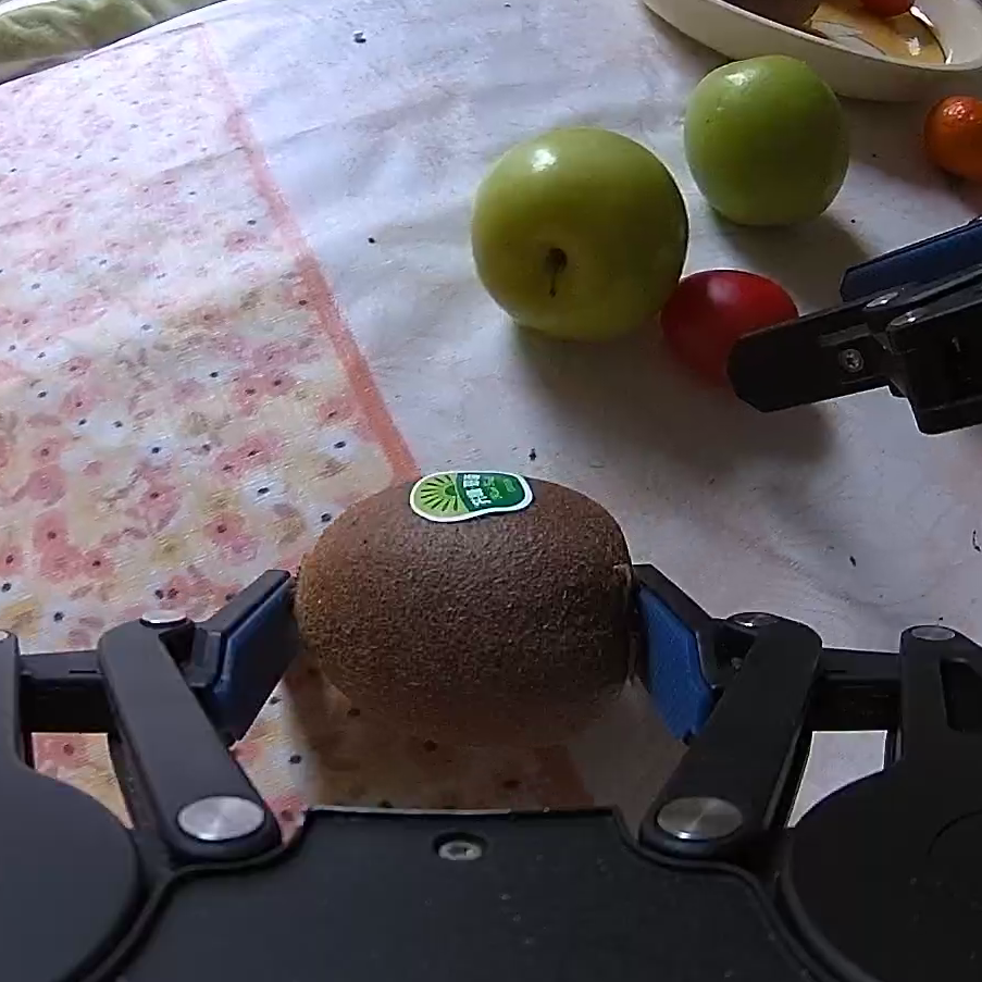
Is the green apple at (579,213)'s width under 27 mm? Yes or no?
No
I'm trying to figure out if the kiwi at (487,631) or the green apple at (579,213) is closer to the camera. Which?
The kiwi
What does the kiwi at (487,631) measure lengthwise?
5.5 cm
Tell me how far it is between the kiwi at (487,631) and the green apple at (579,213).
10.1 cm
